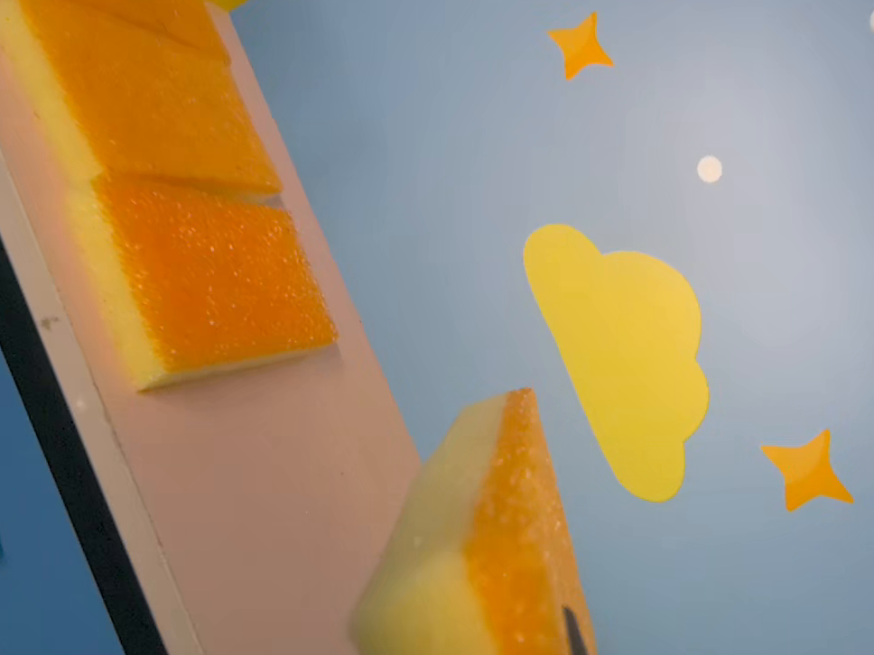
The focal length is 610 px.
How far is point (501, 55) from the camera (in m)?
0.570
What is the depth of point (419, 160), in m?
0.588
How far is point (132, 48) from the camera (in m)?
0.250
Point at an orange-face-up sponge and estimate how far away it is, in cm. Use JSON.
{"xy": [210, 299], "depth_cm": 23.2}
